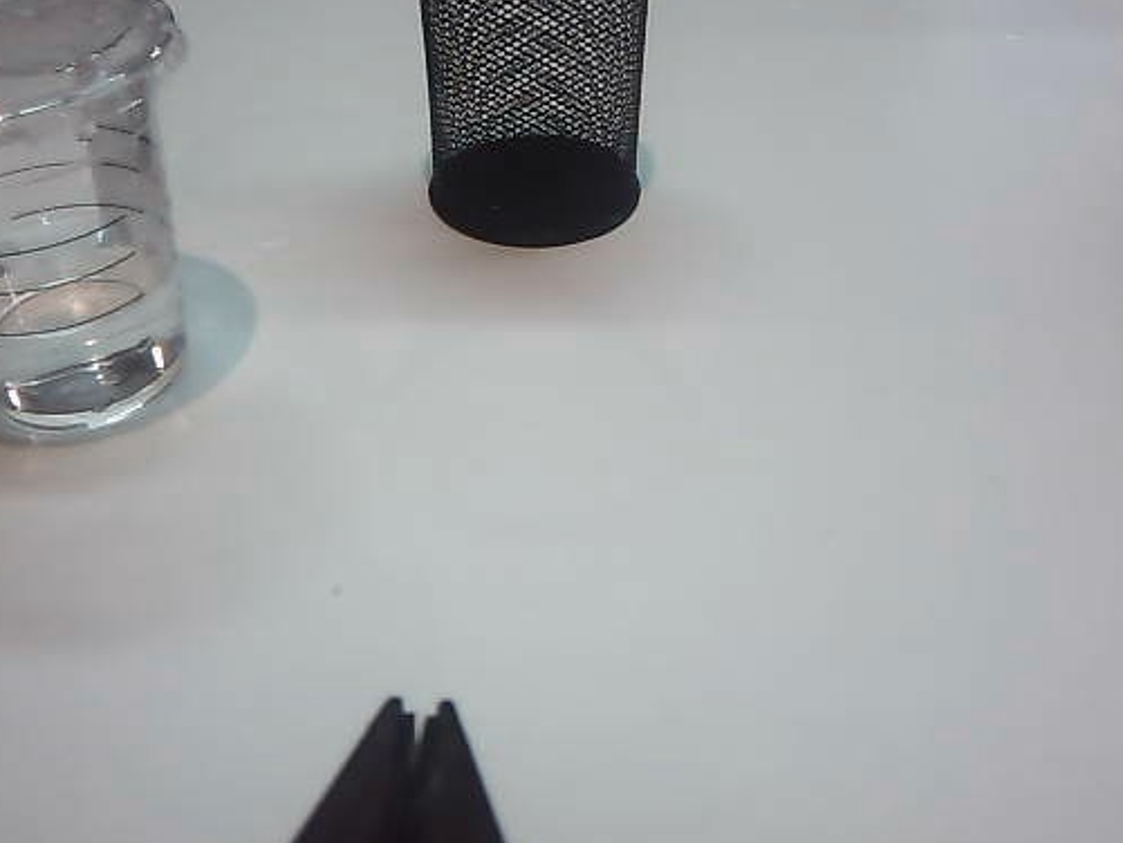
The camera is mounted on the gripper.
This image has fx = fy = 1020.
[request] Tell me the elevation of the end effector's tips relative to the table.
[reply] Around 0.117m
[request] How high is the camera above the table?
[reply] Around 0.205m
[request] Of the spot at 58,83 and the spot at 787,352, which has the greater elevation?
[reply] The spot at 58,83
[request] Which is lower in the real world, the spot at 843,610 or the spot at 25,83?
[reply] The spot at 843,610
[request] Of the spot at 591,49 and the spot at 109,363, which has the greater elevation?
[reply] The spot at 591,49
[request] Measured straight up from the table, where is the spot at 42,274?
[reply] Around 0.057m
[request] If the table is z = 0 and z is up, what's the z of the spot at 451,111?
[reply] Around 0.048m
